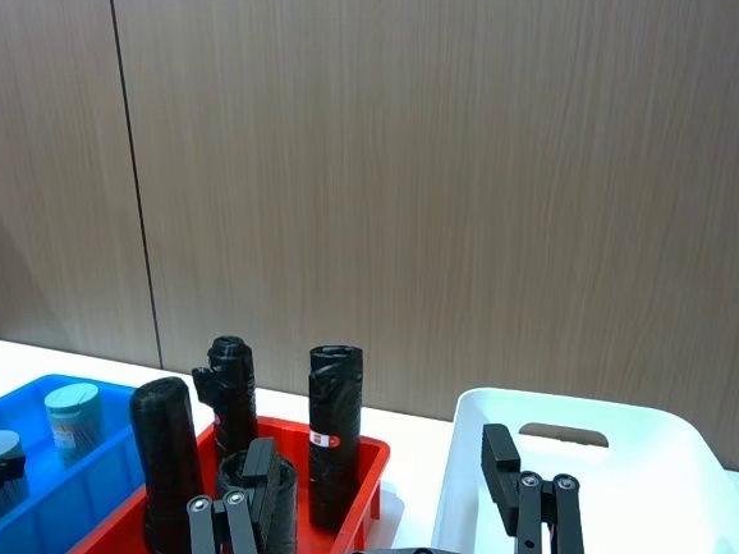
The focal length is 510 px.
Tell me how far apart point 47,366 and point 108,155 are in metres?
0.337

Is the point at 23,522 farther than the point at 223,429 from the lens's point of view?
No

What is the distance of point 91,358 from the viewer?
77.3 centimetres

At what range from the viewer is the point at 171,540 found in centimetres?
37.1

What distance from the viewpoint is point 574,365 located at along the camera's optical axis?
1.837ft

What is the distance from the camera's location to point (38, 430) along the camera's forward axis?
0.560 meters

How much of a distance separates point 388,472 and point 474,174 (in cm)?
33.1

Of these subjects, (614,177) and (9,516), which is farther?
(614,177)

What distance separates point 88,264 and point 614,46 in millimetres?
705

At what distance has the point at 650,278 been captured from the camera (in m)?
0.502

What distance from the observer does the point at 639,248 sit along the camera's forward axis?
19.52 inches

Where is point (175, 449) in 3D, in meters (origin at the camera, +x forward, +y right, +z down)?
(0.362, -0.141, 0.126)

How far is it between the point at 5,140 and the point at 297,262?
45.9 cm

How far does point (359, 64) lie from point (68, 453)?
1.635 feet

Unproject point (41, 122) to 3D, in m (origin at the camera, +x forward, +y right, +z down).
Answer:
(0.673, -0.440, -0.208)

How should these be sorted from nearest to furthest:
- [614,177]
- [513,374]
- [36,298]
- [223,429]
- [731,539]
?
[731,539] < [223,429] < [614,177] < [513,374] < [36,298]

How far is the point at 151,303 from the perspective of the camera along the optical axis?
2.338 feet

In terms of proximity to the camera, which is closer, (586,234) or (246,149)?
(586,234)

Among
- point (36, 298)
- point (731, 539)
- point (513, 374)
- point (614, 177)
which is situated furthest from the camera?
point (36, 298)

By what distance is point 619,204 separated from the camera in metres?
0.488

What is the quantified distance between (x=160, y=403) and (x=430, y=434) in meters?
0.353

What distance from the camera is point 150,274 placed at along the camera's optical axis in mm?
697

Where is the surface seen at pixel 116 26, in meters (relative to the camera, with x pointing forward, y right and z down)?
(0.603, -0.302, -0.300)
